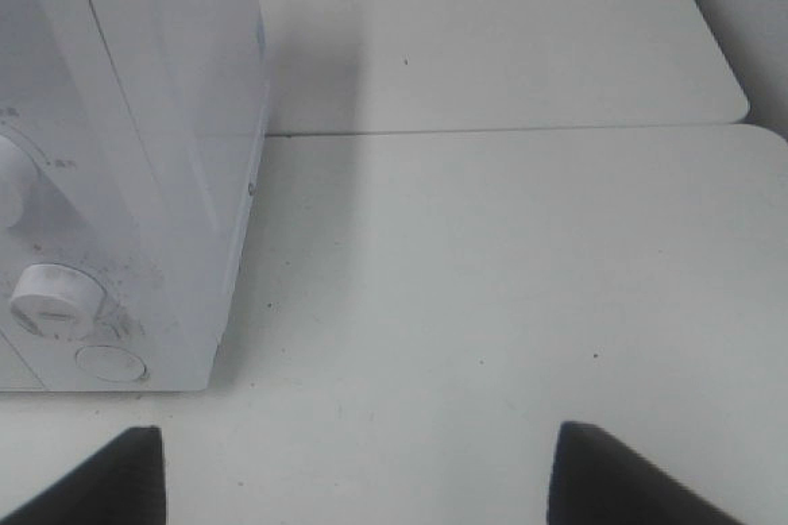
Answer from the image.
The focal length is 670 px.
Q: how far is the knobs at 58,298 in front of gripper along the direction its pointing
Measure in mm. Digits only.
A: 173
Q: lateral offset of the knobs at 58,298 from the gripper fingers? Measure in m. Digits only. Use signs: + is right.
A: -0.124
